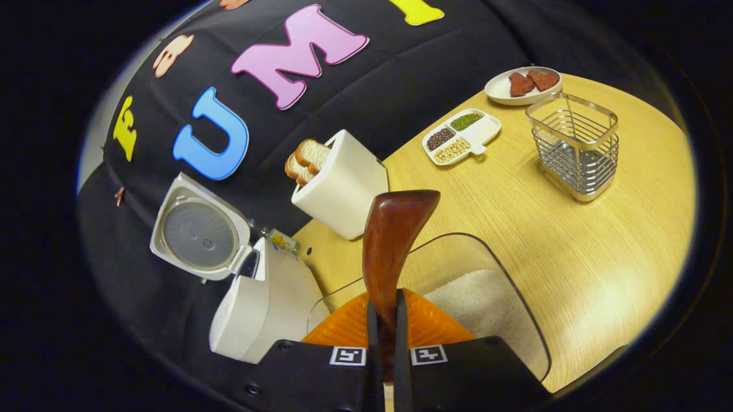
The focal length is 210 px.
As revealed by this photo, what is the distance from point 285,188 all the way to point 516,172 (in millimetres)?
677

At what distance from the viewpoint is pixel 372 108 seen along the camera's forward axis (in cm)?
55.0

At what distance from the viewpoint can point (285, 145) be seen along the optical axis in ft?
1.961

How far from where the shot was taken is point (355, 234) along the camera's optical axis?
41.1cm

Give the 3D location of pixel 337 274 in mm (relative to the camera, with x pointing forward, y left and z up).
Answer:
(401, 61, -157)

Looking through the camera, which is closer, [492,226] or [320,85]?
[492,226]

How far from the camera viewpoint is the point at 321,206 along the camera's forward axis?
357mm

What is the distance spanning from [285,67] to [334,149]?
38.6cm

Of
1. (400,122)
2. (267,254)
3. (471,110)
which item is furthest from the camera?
(400,122)

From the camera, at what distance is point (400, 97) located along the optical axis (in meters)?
0.531

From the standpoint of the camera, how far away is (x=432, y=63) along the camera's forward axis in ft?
1.506

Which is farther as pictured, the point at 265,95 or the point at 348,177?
the point at 265,95

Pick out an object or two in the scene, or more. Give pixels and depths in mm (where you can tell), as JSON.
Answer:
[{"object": "wire chopstick holder", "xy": [576, 146]}, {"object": "dark wooden spoon", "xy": [394, 234], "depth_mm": 92}, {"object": "cooker", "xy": [254, 298], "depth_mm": 201}]

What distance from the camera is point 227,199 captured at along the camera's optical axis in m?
0.662

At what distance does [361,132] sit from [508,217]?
0.507 metres

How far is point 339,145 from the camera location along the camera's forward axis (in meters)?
0.375

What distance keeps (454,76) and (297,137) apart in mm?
543

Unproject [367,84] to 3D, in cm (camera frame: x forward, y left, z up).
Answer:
(50.1, 0.6, 39.3)
